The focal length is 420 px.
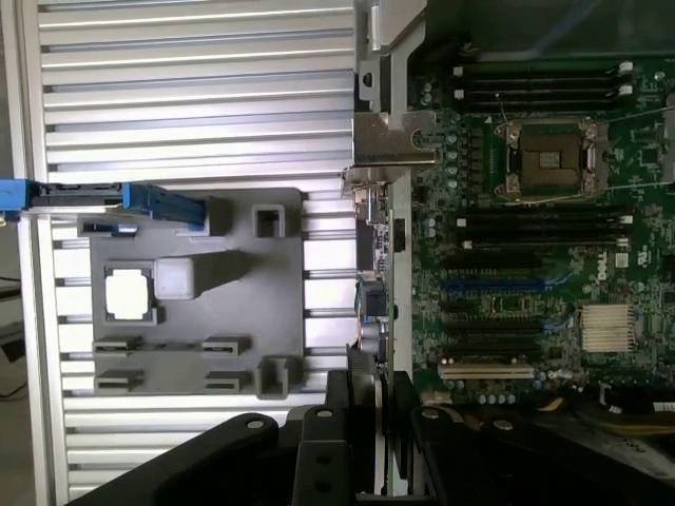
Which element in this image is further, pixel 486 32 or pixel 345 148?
pixel 345 148

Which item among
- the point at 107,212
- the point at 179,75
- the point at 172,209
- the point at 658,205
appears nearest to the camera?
the point at 107,212

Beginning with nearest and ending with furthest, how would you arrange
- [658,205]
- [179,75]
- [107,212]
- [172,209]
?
[107,212], [172,209], [658,205], [179,75]

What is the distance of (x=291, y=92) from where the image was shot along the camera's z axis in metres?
0.42

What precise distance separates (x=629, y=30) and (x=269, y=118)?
318 mm

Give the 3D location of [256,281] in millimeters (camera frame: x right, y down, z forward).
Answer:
(-81, 24, 420)

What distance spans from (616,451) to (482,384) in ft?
0.37

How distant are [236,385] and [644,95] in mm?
468

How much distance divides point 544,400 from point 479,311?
97 mm

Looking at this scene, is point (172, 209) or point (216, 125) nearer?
point (172, 209)

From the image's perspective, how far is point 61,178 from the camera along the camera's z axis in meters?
0.43

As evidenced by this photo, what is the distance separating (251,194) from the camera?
41.8 cm

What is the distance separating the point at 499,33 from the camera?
0.33 metres

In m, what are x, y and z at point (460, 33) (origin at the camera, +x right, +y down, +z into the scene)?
(0.100, -0.183, 0.334)

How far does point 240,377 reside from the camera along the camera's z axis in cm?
40.5

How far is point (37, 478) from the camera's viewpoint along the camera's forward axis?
17.43 inches

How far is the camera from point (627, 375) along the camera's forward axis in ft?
1.28

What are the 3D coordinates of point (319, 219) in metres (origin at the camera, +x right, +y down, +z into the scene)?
(-0.018, -0.038, 0.421)

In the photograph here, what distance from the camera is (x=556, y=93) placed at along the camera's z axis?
0.38 meters

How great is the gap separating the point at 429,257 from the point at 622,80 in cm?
23.1

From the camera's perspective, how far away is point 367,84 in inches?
10.17

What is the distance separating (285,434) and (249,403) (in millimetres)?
353

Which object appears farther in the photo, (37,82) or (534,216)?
(37,82)
